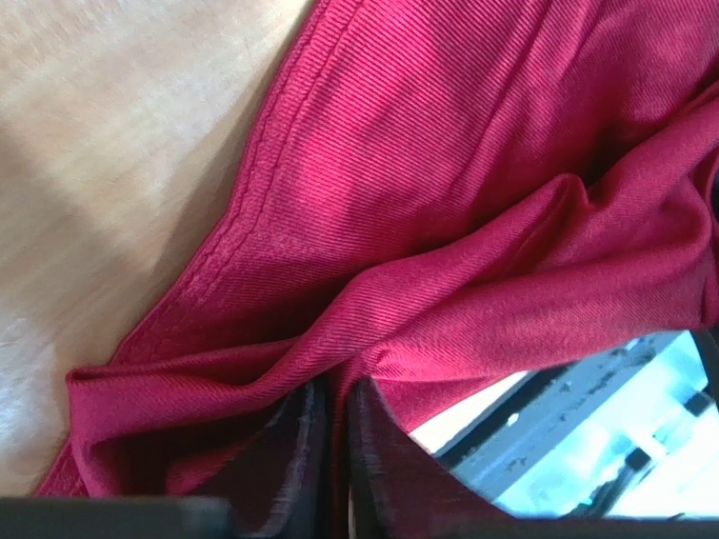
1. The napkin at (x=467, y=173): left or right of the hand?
right
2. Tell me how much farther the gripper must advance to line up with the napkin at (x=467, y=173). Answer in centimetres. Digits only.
2.4
